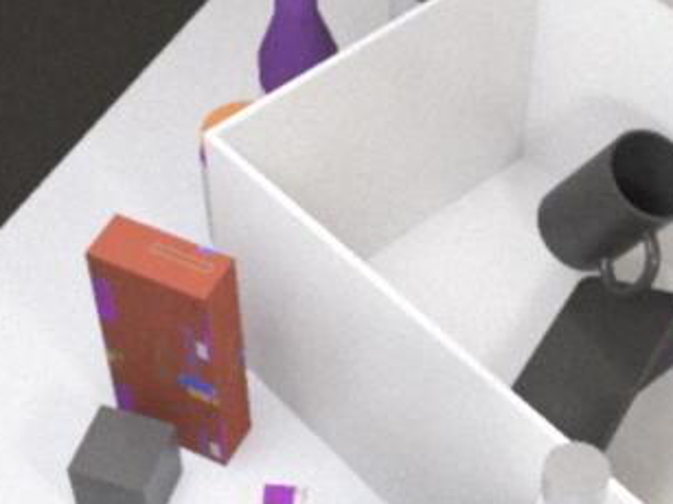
Give me the range from the camera to the cube at x=126, y=470. (in mm)
Answer: 1004
Give me the range from the camera to the surface at x=110, y=417. (in mm)
Answer: 1031
Give me the range from the camera to the surface at x=575, y=185. (in mm)
Answer: 1074
Give me the range from the camera to the surface at x=417, y=250. (in mm)
Answer: 1192
Give me the range from the camera to the surface at x=417, y=279. (in mm)
Answer: 1174
Give me the range from the camera to the surface at x=450, y=31. (in mm)
Answer: 1081
Give me the depth of the surface at x=656, y=430. (in mm)
Answer: 1082
